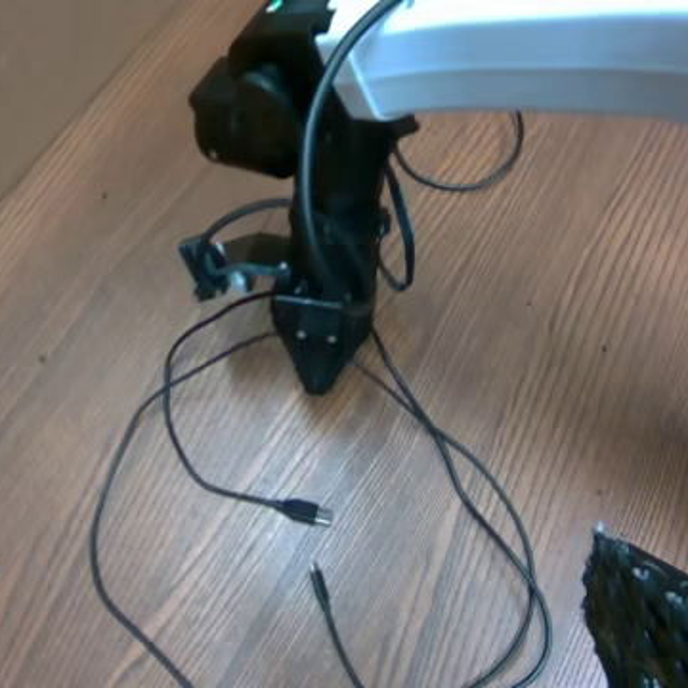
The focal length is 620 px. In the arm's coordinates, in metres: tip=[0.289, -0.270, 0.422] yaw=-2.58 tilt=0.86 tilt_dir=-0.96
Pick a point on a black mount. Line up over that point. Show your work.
Black mount: pixel (251, 96)
Going straight down, the gripper lands at: (320, 601)
Offset right in the picture ≈ -0.030 m
Offset up in the picture ≈ 0.236 m
Picture right, in the arm's axes = (cos(yaw), sin(yaw)) = (cos(-2.58), sin(-2.58)) = (-0.846, -0.533)
Picture up, in the arm's axes = (-sin(yaw), cos(yaw)) = (0.533, -0.846)
Move = offset right × picture right + offset up × picture up = -0.030 × (-0.846, -0.533) + 0.236 × (0.533, -0.846) = (0.151, -0.184) m
Target = tip + move = (0.289, -0.270) + (0.151, -0.184) = (0.440, -0.454) m
Distance to move = √(0.151² + (-0.184)²) = 0.238 m
Lined up before moving (within 0.02 m)? 0.238 ≥ 0.02, so no
